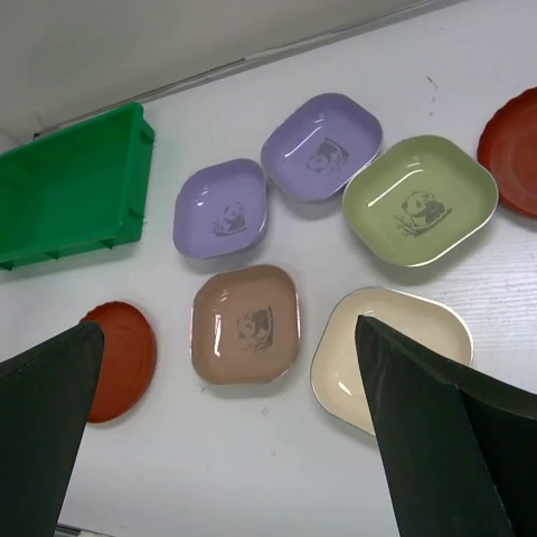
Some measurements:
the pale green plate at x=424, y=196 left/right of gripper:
Right
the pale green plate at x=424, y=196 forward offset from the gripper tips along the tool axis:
31.2 cm
